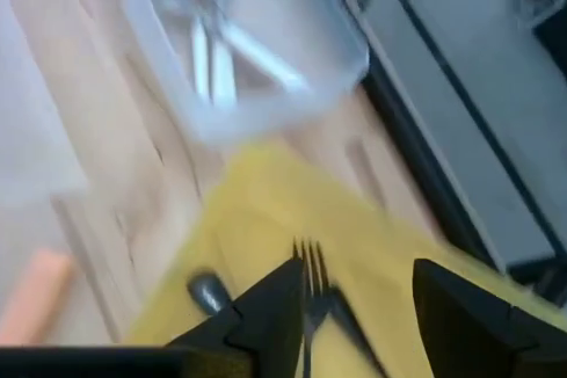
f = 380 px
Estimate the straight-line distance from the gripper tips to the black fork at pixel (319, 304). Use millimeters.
146 millimeters

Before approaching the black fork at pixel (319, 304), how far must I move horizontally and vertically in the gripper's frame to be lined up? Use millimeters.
15 millimeters to the left, then 90 millimeters down

